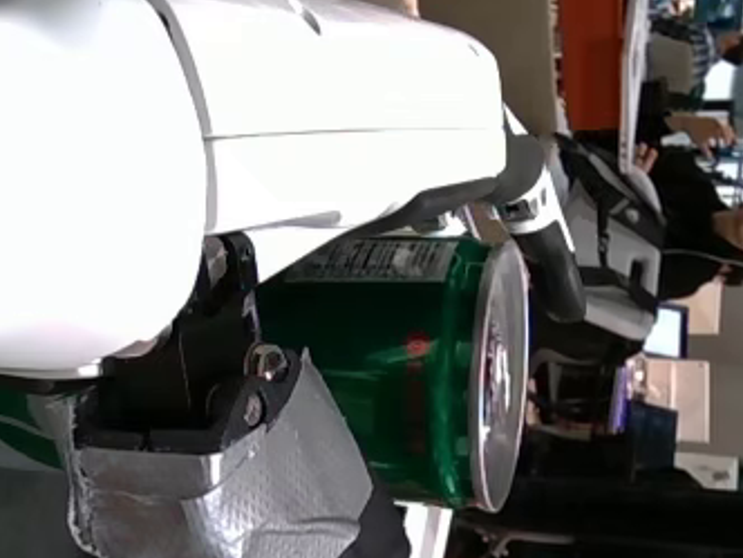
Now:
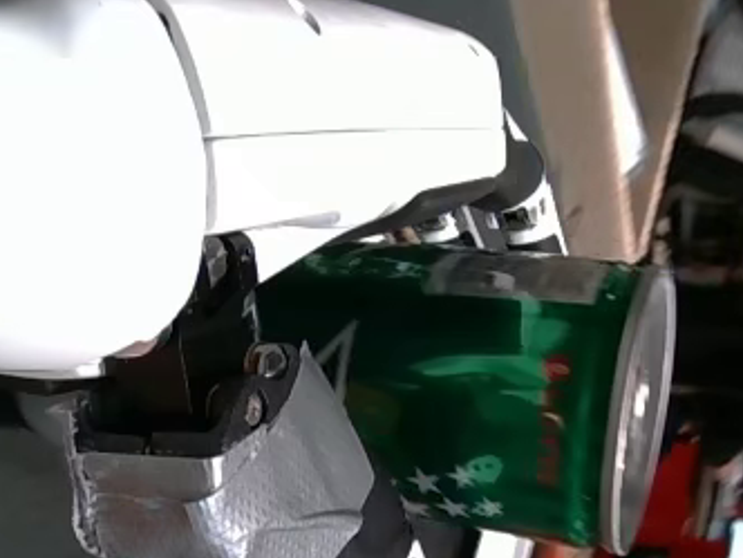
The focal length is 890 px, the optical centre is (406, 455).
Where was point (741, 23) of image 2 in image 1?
[587, 208]
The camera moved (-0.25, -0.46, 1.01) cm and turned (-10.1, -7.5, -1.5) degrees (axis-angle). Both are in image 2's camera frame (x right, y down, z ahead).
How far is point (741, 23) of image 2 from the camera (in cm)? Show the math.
Match in image 1: (587, 208)
Lens distortion: small
Without the rotation = (587, 208) rotated by (10.1, 7.5, 1.5) degrees = (740, 22)
Parallax in x = 740 - 741 = -1 px, too small to triangulate
Estimated depth: about 162.0 cm
